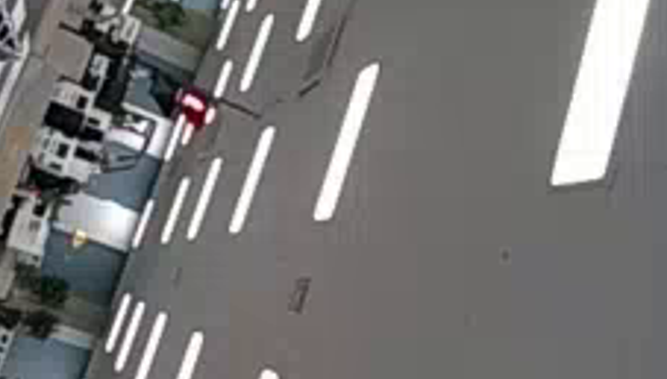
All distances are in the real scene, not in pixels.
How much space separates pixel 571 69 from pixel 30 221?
8.113m

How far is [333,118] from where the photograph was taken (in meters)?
5.298

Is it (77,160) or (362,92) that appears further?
(77,160)

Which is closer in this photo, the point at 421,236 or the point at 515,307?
the point at 515,307

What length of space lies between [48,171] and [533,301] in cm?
832.8

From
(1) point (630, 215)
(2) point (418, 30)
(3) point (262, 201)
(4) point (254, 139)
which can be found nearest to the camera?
(1) point (630, 215)

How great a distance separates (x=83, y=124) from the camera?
9.400 m

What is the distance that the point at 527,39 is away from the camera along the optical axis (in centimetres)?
324.7

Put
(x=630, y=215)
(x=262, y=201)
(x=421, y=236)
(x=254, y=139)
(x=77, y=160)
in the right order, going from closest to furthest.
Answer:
1. (x=630, y=215)
2. (x=421, y=236)
3. (x=262, y=201)
4. (x=254, y=139)
5. (x=77, y=160)

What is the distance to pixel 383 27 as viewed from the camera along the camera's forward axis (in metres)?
5.079

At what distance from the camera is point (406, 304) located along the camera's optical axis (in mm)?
3273

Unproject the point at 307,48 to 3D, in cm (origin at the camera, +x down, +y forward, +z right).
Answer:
(-150.3, 689.0, -30.9)

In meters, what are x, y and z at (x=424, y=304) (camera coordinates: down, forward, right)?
(0.556, 3.137, 0.425)

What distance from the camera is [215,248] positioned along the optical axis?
7.281 metres

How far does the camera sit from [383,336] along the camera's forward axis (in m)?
3.355

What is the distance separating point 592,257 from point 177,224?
844.5cm

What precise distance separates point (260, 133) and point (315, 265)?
3.244 metres

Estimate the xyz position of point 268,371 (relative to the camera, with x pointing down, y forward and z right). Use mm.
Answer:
(1315, 4512, -474)

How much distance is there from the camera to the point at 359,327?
11.796 feet

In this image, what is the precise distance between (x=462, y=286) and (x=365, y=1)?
3449 mm

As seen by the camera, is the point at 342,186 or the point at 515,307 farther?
the point at 342,186

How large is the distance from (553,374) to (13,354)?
39.731ft

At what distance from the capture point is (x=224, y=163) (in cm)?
851.8
